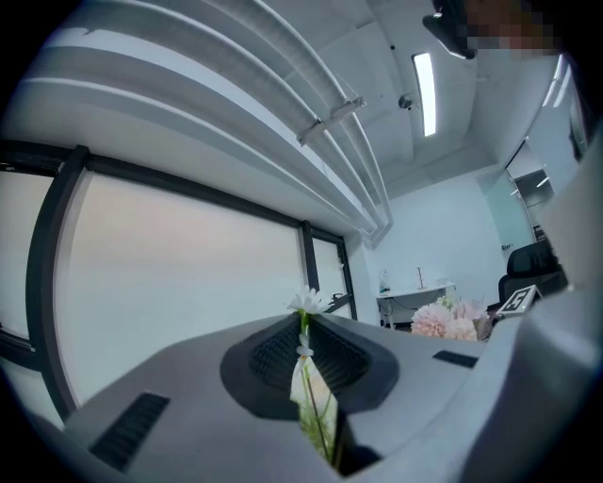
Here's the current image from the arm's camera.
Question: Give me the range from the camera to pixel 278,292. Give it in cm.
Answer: 102.4 cm

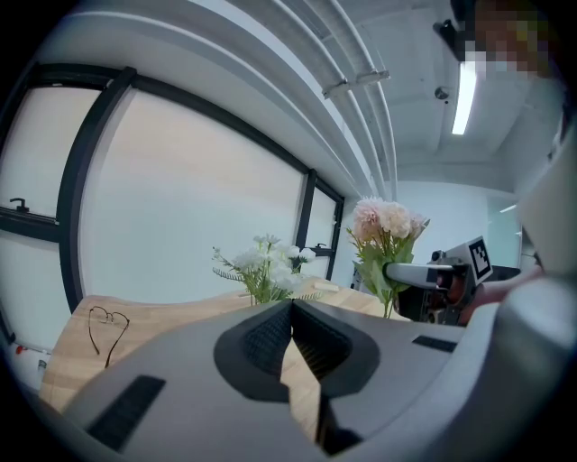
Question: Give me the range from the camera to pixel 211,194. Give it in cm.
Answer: 78.7 cm

